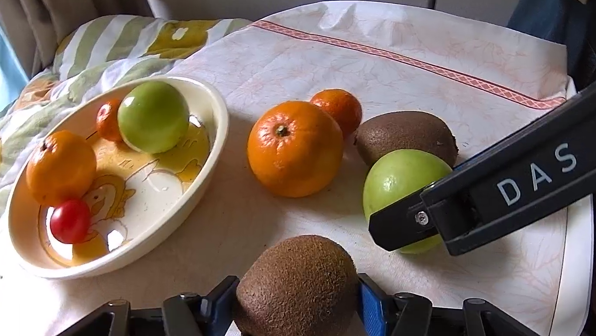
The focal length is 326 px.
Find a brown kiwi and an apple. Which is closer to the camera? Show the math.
Brown kiwi: pixel (296, 301), depth ≈ 11.9 cm
Apple: pixel (403, 183), depth ≈ 15.1 cm
Compare the depths: 11.9 < 15.1
Closer: brown kiwi
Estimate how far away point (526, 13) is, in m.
0.315
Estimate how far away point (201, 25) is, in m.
0.760
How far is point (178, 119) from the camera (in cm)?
21.8
